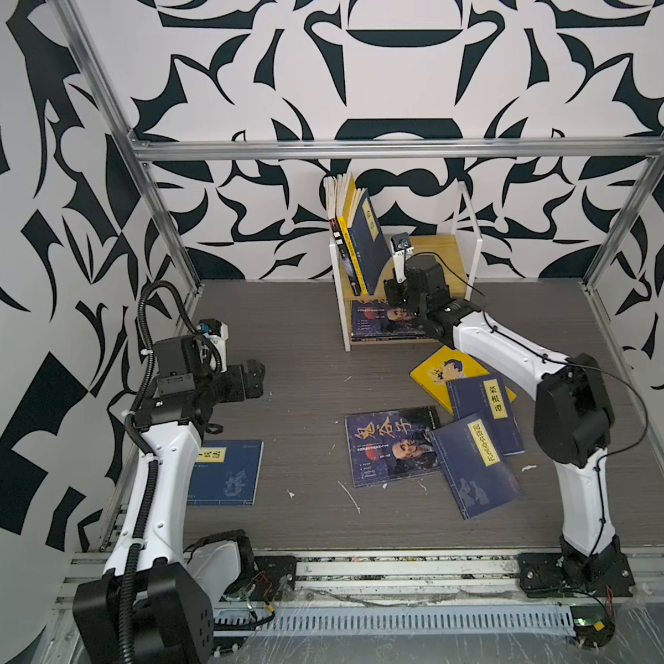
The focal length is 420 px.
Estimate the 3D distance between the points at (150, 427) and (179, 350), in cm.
11.9
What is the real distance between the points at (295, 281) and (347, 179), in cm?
48.3
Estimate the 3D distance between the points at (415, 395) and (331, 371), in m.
0.217
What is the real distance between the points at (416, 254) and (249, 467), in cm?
56.0
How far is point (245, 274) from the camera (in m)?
1.278
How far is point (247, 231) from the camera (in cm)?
115.5
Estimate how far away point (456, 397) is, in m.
0.966
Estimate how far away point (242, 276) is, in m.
1.275
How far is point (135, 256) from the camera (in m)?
1.001
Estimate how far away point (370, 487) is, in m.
0.859
